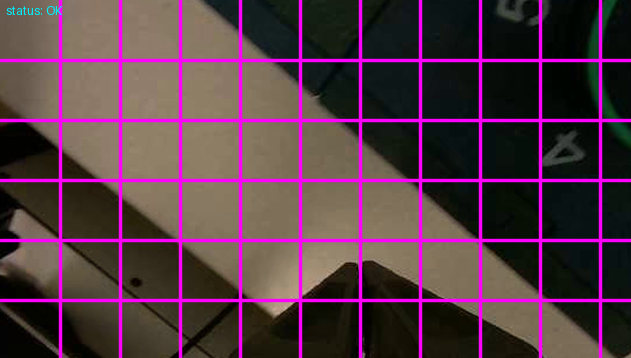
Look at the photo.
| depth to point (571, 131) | 4.1 in |
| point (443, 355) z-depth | 3.1 in |
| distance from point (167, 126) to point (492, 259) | 6.5 in |
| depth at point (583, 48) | 3.3 in |
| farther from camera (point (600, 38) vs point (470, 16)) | point (470, 16) |
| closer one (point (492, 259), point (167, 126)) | point (492, 259) |
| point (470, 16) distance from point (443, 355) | 2.7 in |
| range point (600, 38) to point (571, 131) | 1.1 in |
